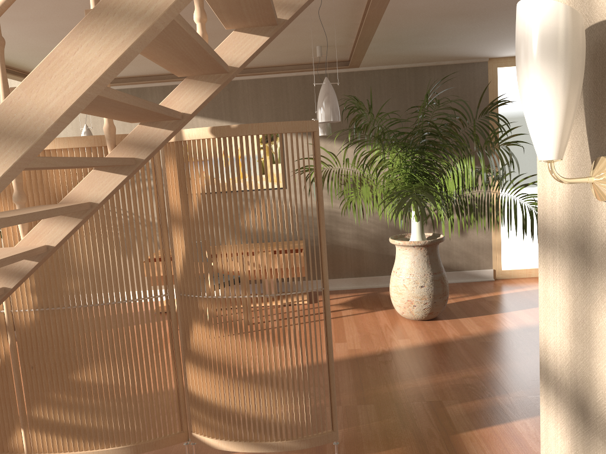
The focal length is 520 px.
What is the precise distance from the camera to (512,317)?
4.52 meters

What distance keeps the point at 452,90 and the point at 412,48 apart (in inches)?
42.6

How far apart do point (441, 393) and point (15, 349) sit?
7.72 feet

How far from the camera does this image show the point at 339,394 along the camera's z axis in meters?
3.28

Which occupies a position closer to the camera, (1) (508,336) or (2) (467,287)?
(1) (508,336)

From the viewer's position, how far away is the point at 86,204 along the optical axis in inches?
85.3

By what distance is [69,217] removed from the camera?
7.27 ft

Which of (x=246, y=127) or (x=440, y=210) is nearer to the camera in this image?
(x=246, y=127)

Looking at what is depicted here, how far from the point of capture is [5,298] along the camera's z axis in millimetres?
2319

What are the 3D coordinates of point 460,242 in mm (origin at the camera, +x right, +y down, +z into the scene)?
(1747, 167, 5815)

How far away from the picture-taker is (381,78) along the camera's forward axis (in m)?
5.61

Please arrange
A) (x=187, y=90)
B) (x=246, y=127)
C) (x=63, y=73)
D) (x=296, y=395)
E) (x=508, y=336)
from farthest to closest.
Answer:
1. (x=508, y=336)
2. (x=296, y=395)
3. (x=246, y=127)
4. (x=187, y=90)
5. (x=63, y=73)

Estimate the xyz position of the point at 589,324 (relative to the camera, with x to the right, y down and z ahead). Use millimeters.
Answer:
(560, 192, 1028)

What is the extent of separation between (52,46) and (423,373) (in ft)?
12.1

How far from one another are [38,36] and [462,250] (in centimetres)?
452

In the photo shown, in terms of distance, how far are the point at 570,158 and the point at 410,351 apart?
3.06 m

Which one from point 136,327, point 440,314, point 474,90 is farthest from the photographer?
point 474,90

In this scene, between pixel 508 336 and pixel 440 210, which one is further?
pixel 440 210

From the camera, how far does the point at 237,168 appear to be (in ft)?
7.68

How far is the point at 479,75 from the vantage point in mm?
5582

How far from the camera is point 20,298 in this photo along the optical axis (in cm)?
245

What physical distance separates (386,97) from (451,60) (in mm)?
772

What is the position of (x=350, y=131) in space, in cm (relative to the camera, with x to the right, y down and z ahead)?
(36, -73, 400)
